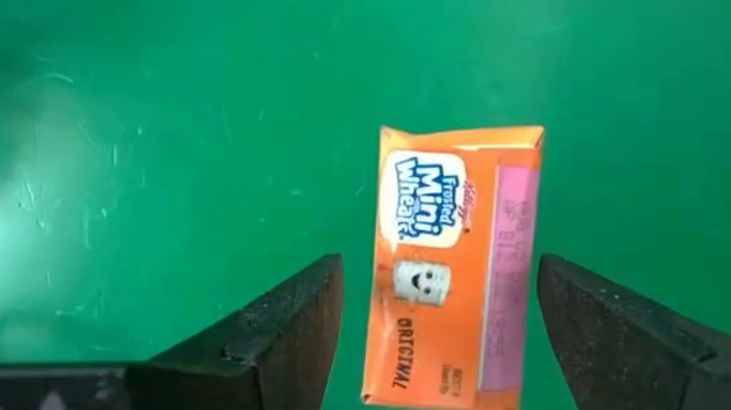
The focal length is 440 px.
How far from the tips of my gripper is the upright orange box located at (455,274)? Answer in cm. 0.4
